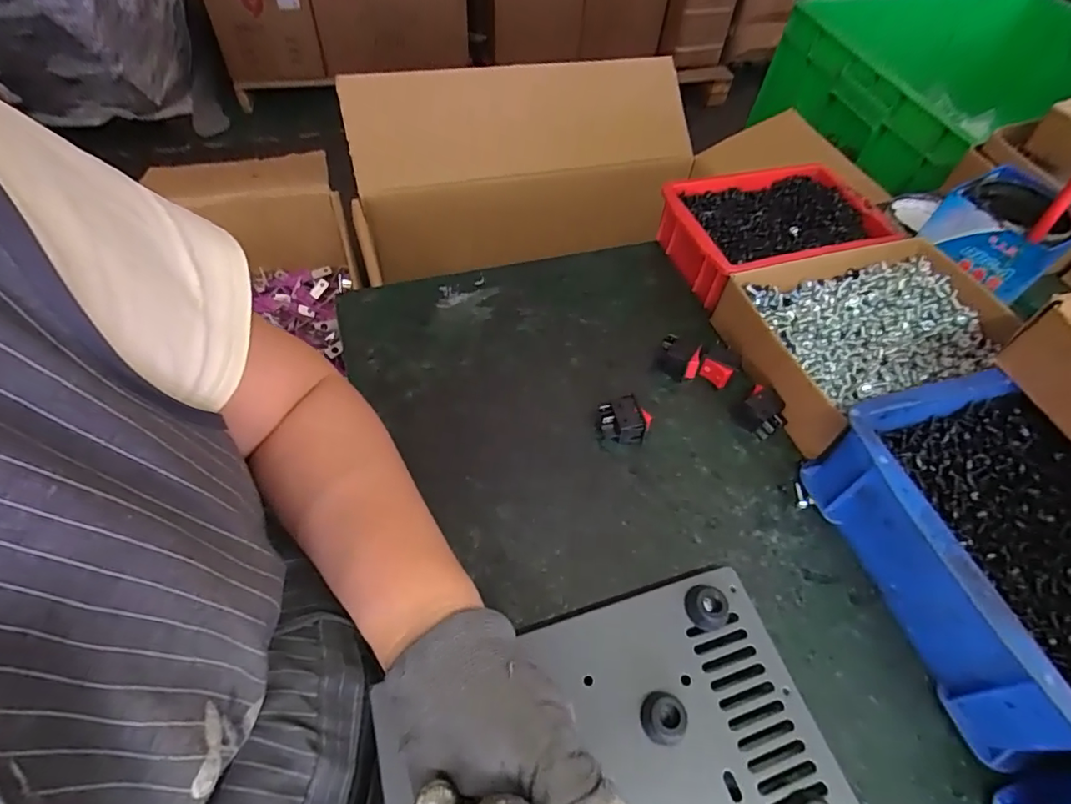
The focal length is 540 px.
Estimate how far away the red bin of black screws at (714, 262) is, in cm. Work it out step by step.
Edges: (656, 237), (902, 234)
Actual span ≈ 24.5 cm
Span in pixels = √((902 − 656)² + (237 − 234)²) = 246 px
Depth = focal length × actual span / span in pixels = 540 × 24.5 / 246 = 53.8 cm
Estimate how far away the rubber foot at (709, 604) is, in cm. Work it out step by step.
Edges: (706, 584), (706, 630)
Actual span ≈ 2.8 cm
Span in pixels = 630 − 584 = 46 px
Depth = focal length × actual span / span in pixels = 540 × 2.8 / 46 = 32.9 cm
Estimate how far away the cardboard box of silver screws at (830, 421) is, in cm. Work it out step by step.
Edges: (790, 439), (1009, 308)
Actual span ≈ 22.0 cm
Span in pixels = √((1009 − 790)² + (439 − 308)²) = 255 px
Depth = focal length × actual span / span in pixels = 540 × 22.0 / 255 = 46.6 cm
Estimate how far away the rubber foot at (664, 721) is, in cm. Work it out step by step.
Edges: (663, 691), (663, 745)
Actual span ≈ 2.9 cm
Span in pixels = 745 − 691 = 54 px
Depth = focal length × actual span / span in pixels = 540 × 2.9 / 54 = 29.0 cm
